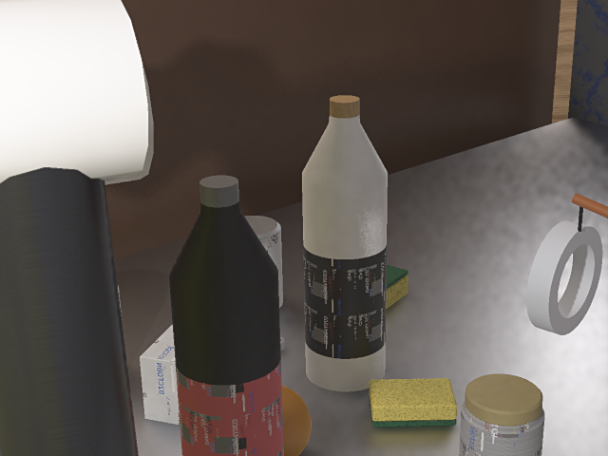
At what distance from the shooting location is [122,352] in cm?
57.3

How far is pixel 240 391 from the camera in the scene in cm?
81.1

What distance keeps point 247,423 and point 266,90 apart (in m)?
0.87

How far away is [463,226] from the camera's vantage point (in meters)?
1.52

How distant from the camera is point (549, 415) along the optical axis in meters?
1.04

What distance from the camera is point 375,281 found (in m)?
1.05

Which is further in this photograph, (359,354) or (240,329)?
(359,354)

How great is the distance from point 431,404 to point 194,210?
2.198ft

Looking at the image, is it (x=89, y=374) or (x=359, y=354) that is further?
(x=359, y=354)

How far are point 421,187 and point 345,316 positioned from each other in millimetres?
669

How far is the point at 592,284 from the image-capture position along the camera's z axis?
1.03 metres

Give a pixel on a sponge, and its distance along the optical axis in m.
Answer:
(412, 402), 1.023 m

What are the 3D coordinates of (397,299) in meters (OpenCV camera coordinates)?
(0.119, 0.091, 1.289)

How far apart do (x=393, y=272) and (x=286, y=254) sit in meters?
0.20

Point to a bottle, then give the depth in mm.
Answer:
(226, 332), 789 mm

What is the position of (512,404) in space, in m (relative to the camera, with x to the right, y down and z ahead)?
(0.182, 0.153, 0.883)

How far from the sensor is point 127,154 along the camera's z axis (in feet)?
1.73

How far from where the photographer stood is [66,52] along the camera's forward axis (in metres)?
0.50

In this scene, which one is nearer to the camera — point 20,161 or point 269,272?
point 20,161
